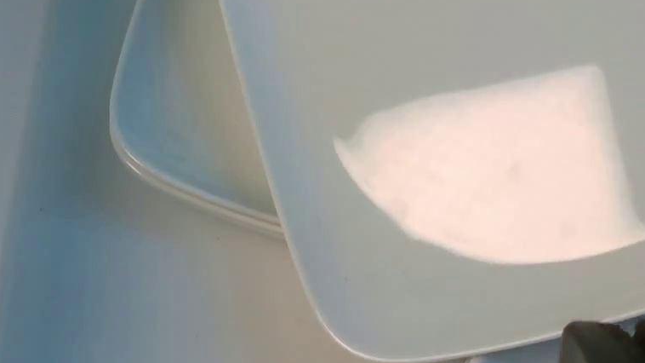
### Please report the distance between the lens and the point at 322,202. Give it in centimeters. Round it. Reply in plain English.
The range from the camera to the point at 322,202 is 31 cm.

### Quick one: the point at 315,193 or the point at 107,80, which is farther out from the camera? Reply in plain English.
In this photo, of the point at 107,80 and the point at 315,193, the more distant one is the point at 107,80.

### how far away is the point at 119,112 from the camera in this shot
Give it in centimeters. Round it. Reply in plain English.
In this image, the depth of the point at 119,112 is roughly 33 cm.

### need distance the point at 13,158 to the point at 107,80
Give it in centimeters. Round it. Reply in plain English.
The straight-line distance between the point at 13,158 and the point at 107,80 is 6 cm.

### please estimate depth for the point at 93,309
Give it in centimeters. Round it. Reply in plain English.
The estimated depth of the point at 93,309 from the camera is 34 cm.

